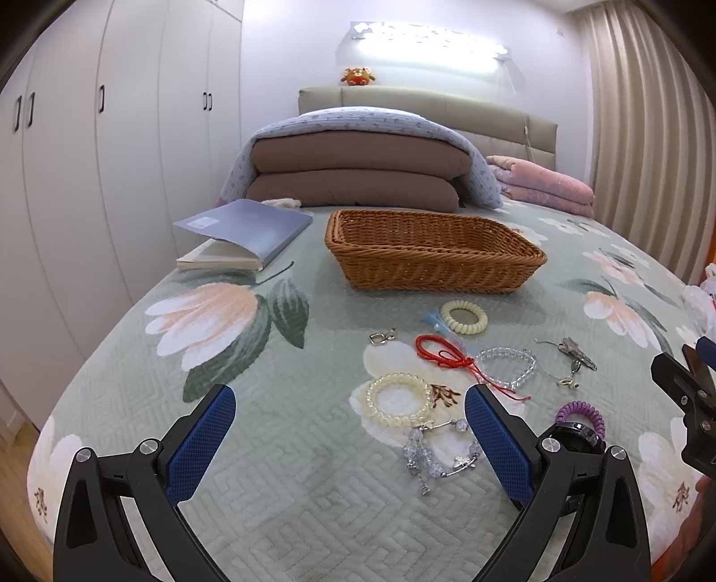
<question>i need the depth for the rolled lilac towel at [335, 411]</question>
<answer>Rolled lilac towel not found.</answer>
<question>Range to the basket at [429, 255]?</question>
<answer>27.9 centimeters.</answer>
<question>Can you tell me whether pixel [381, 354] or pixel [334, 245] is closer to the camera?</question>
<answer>Pixel [381, 354].</answer>
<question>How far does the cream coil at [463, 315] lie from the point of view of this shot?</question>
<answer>29.1 centimeters.</answer>
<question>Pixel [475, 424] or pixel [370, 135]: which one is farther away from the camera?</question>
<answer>Pixel [370, 135].</answer>
